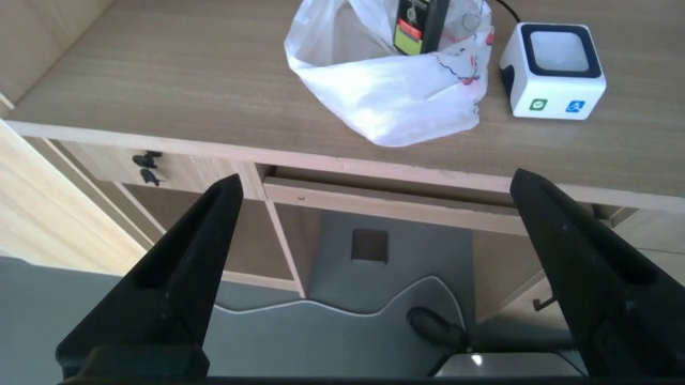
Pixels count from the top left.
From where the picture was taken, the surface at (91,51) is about 520 millimeters away.
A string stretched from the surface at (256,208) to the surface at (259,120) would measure 625 millimeters.
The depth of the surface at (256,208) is 1041 millimeters.
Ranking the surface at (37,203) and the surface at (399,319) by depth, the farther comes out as the surface at (399,319).
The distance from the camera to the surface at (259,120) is 447 millimeters.
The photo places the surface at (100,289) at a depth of 1066 millimeters.
